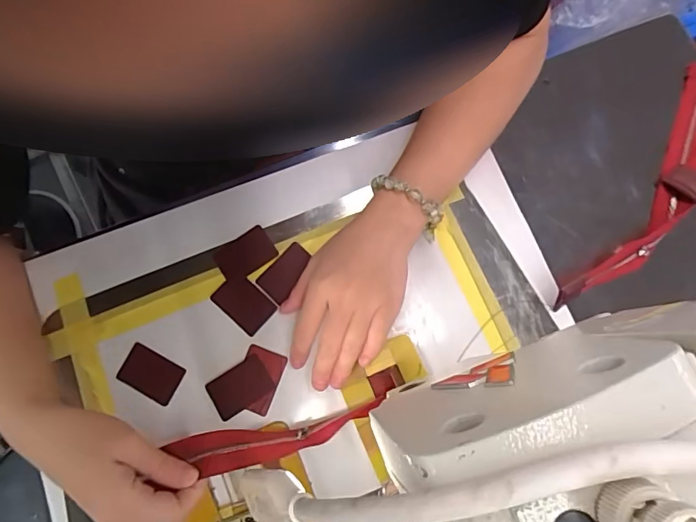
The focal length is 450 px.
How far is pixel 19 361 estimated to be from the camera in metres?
0.33

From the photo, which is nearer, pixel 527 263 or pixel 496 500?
pixel 496 500

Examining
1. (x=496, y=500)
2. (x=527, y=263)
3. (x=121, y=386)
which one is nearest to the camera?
(x=496, y=500)

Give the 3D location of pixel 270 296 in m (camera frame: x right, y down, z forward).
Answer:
(-0.069, 0.031, 0.397)

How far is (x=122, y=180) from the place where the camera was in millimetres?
541

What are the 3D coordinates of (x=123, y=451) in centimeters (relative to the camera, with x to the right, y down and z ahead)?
(-15.2, 12.9, 29.5)

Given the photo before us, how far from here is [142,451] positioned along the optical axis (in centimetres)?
30.2

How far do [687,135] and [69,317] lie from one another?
586 mm

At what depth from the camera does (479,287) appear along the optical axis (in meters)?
0.40

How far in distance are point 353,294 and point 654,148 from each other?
327 mm

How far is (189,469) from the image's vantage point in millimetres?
308

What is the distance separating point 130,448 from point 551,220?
38.8 cm

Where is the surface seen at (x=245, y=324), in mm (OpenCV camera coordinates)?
(-90, 56, 390)

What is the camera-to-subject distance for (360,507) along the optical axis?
0.14 metres

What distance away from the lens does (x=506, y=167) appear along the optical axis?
0.43 metres

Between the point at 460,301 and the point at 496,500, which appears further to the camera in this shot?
the point at 460,301

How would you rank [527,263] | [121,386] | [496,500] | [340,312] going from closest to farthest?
1. [496,500]
2. [340,312]
3. [121,386]
4. [527,263]

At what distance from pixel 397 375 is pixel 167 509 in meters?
0.20

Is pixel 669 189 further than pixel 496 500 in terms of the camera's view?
Yes

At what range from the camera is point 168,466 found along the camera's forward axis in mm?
304

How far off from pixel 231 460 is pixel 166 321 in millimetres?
136

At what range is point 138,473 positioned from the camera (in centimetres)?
29.3

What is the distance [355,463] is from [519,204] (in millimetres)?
268
